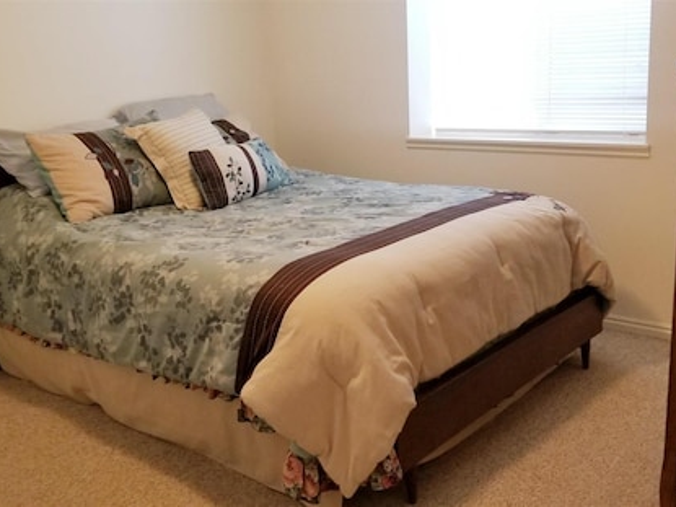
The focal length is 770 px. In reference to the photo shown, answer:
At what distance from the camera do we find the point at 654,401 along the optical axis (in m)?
2.60

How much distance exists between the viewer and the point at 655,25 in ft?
9.62

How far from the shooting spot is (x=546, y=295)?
252 centimetres

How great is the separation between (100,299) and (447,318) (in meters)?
1.10

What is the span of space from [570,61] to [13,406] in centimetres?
266

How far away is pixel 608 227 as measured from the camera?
323cm

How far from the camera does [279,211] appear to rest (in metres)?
2.86

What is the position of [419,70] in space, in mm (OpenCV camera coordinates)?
(396, -888, 3754)

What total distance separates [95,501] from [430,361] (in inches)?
40.2

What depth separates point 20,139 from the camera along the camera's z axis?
3.00 meters

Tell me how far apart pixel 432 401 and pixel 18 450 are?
53.8 inches

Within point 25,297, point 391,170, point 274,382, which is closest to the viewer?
point 274,382

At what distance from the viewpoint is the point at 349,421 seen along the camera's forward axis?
5.98 feet

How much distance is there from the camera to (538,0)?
134 inches

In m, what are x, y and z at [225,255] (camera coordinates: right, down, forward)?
(-0.33, 0.00, 2.25)

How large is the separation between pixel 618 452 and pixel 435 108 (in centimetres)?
208

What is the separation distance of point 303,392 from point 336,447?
6.4 inches

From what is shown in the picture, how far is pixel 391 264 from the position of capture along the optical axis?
2020mm

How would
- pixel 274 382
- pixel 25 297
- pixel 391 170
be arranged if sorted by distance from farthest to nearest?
1. pixel 391 170
2. pixel 25 297
3. pixel 274 382

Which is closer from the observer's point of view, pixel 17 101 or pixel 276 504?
pixel 276 504

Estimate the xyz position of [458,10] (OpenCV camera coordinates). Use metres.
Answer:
(0.57, -1.16, 3.67)

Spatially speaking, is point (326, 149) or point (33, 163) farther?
point (326, 149)

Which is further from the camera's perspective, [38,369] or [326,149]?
[326,149]
